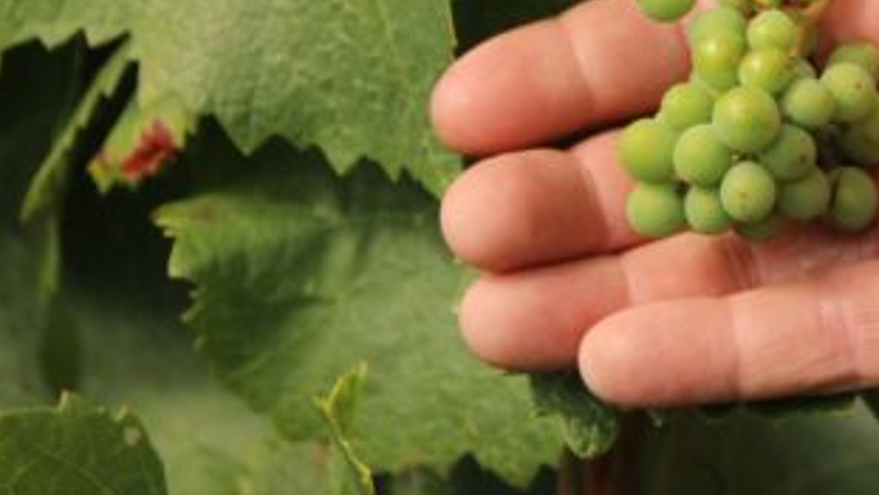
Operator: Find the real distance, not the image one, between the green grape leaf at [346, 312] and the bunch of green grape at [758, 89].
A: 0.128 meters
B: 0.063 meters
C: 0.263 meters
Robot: A
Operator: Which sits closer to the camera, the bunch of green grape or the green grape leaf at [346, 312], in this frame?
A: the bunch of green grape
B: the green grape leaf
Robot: A
